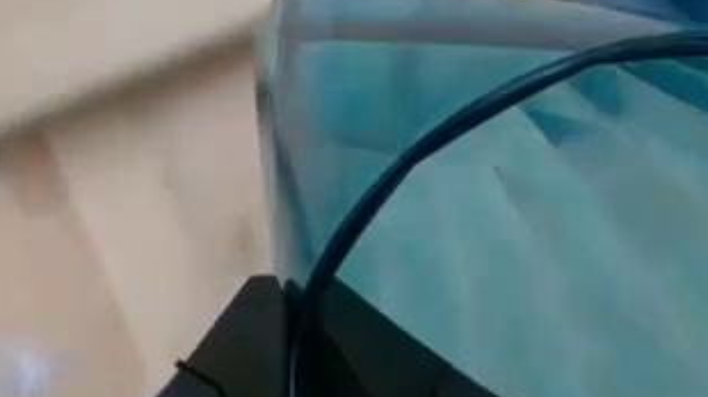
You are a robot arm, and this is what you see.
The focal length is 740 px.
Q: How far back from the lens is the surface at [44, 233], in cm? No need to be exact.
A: Looks like 36 cm.
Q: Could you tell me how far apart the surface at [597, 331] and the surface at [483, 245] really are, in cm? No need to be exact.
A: Estimated: 3 cm.
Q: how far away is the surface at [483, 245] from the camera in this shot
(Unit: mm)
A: Close to 140 mm.
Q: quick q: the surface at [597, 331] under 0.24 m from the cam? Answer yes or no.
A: yes
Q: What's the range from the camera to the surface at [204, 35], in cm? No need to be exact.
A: 35 cm from the camera.
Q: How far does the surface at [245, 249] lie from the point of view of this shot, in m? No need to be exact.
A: Around 0.38 m.
